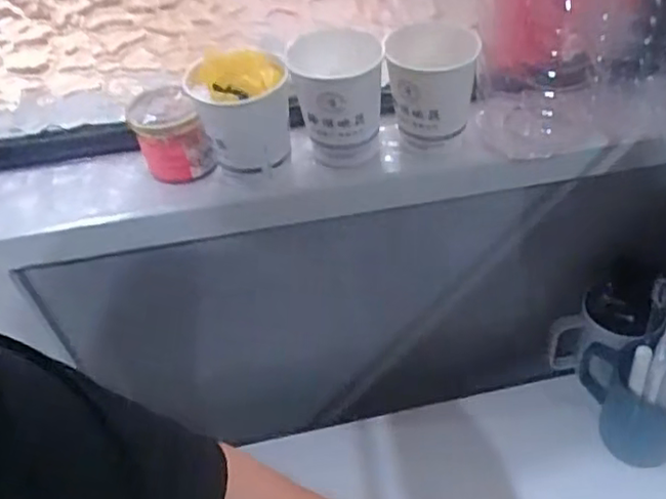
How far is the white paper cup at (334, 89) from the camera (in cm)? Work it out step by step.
Edge pixels: (333, 28), (333, 167)
Real span ≈ 10.6 cm
Span in the image = 167 − 28 = 139 px
Focal length ≈ 670 px
Depth = focal length × real span ÷ span in the image = 670 × 10.6 ÷ 139 = 51.1 cm
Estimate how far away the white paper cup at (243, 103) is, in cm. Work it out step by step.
Edge pixels: (237, 48), (237, 173)
Real span ≈ 9.1 cm
Span in the image = 173 − 48 = 125 px
Depth = focal length × real span ÷ span in the image = 670 × 9.1 ÷ 125 = 48.8 cm
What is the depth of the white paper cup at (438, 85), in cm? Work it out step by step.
Edge pixels: (430, 21), (430, 148)
Real span ≈ 10.0 cm
Span in the image = 148 − 21 = 127 px
Depth = focal length × real span ÷ span in the image = 670 × 10.0 ÷ 127 = 52.8 cm
